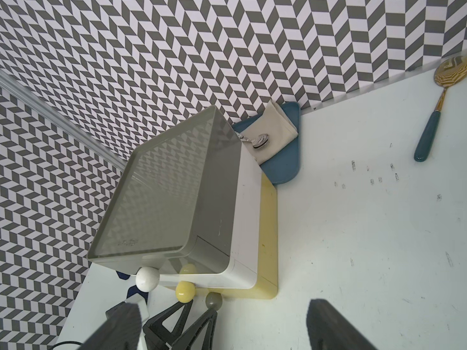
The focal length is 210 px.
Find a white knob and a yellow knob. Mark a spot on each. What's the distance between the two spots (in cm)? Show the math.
White knob: pixel (148, 275), depth ≈ 25.4 cm
Yellow knob: pixel (186, 290), depth ≈ 30.1 cm
Difference in the image plane ≈ 5.5 cm
Depth difference = 30.1 - 25.4 = 4.7 cm
Straight-line distance = √(difference in the image plane² + depth difference²) = √(5.5² + 4.7²) = 7.2 cm
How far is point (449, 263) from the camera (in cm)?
24.3
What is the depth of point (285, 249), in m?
0.358
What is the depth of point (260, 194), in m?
0.348
